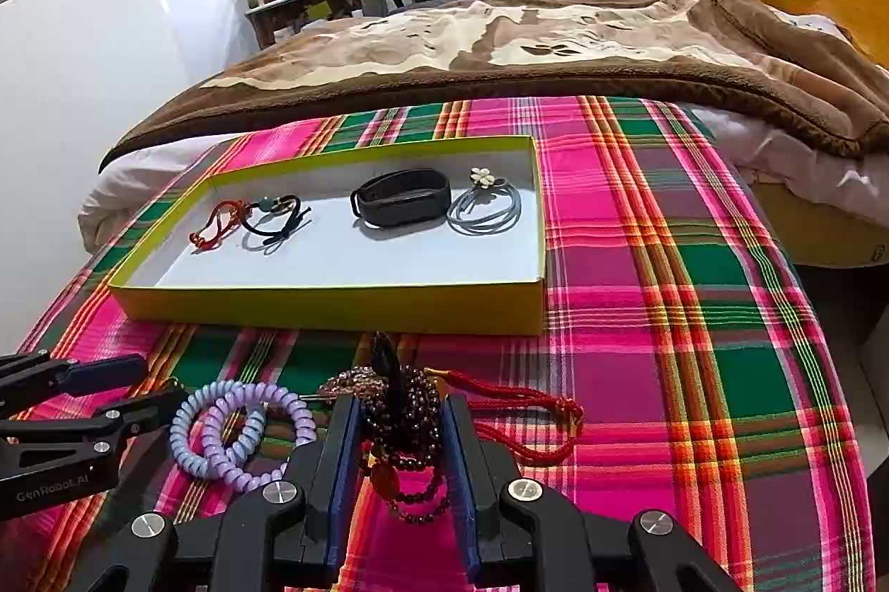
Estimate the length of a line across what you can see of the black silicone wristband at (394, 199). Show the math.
Physical span ≈ 6.4 cm
Edges: (352, 207), (449, 189)
Apparent span = √((449 - 352)² + (207 - 189)²) = 99 px
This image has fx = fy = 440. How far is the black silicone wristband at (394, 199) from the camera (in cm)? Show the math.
Depth = focal length × physical span / apparent span = 440 × 6.4 / 99 = 28.4 cm
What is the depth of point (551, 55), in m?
0.762
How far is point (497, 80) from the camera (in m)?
0.519
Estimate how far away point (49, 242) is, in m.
1.165
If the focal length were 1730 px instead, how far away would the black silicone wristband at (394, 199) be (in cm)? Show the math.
Depth = focal length × physical span / apparent span = 1730 × 6.4 / 99 = 111.8 cm
